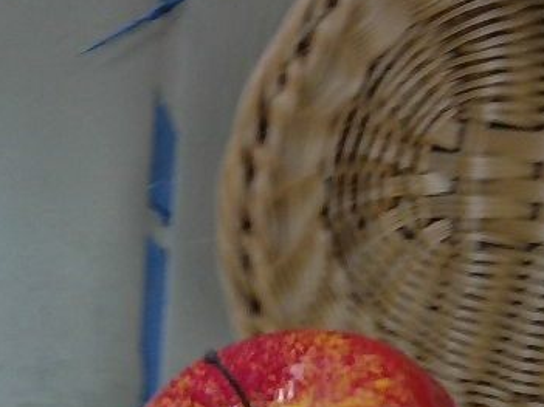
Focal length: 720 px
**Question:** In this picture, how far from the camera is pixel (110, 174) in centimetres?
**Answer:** 28.6 centimeters

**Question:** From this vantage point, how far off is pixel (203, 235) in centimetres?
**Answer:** 29.1 centimeters

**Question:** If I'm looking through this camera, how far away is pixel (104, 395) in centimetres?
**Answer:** 30.3 centimeters

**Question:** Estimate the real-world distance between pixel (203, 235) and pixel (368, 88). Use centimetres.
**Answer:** 8.8 centimeters

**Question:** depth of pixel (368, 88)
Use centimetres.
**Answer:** 27.5 centimeters

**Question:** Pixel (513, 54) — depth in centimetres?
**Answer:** 27.4 centimeters

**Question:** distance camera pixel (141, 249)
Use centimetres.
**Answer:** 29.2 centimeters

